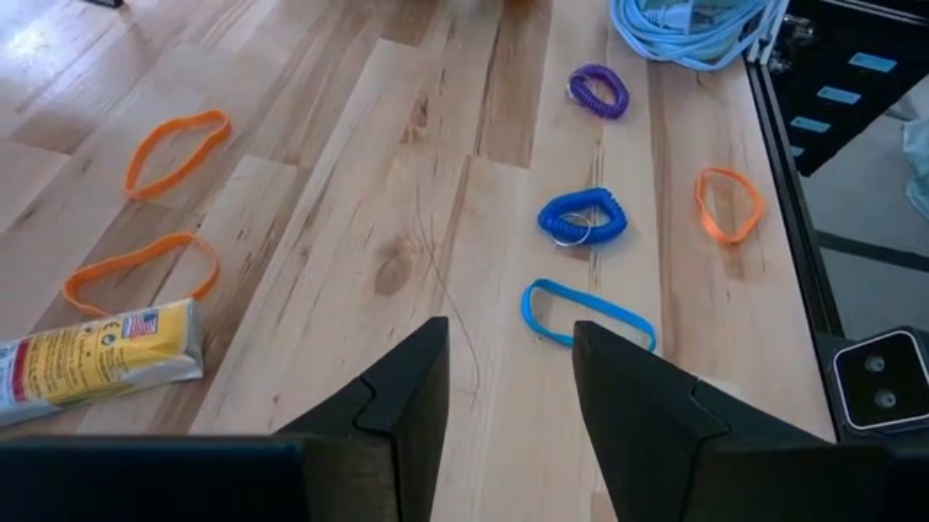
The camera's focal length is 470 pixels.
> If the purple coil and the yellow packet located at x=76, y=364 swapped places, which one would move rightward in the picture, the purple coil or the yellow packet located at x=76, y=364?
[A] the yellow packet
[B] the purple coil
A
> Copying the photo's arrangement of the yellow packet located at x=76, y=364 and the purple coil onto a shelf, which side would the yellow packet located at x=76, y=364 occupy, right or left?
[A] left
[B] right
A
